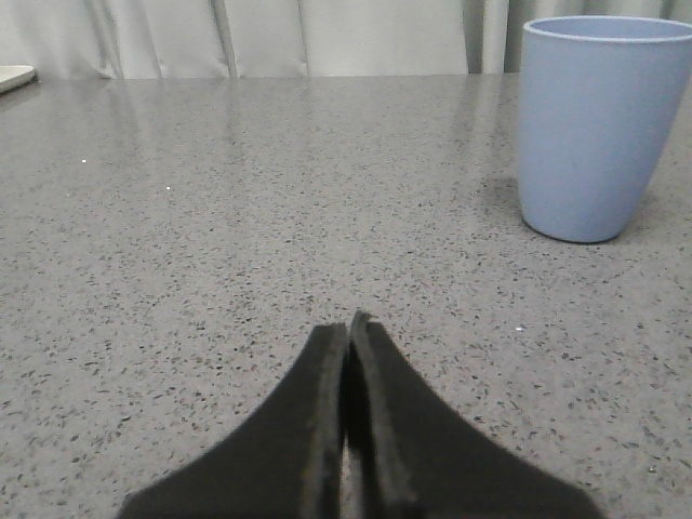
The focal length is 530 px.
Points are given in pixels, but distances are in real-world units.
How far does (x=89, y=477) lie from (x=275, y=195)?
0.696 feet

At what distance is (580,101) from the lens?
0.787ft

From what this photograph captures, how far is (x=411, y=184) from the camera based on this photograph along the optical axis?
1.181 feet

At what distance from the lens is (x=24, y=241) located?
0.303 m

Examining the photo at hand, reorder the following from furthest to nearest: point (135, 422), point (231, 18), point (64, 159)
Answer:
point (231, 18) → point (64, 159) → point (135, 422)

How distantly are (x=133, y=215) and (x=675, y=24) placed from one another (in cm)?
31.2

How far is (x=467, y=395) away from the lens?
0.192 m

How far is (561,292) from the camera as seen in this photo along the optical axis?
0.246 meters

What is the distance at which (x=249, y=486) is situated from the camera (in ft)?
0.200

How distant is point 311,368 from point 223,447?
0.028m

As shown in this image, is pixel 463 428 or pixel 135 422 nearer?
pixel 463 428

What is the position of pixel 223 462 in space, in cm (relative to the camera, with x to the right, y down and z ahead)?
(-1.5, 2.8, 6.6)

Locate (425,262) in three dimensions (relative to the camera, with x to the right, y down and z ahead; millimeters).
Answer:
(40, 14, 272)

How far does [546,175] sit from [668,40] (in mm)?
78

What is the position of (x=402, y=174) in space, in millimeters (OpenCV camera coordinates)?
(40, -43, 376)

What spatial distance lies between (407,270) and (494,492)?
206 millimetres

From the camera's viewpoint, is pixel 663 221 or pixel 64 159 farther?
pixel 64 159

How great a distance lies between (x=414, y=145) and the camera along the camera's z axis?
43.0 centimetres

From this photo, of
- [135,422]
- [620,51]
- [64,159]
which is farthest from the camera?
[64,159]

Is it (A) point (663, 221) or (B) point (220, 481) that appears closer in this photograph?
(B) point (220, 481)

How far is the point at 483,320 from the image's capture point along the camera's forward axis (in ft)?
0.751

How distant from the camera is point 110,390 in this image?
199mm

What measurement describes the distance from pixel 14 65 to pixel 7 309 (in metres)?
0.562
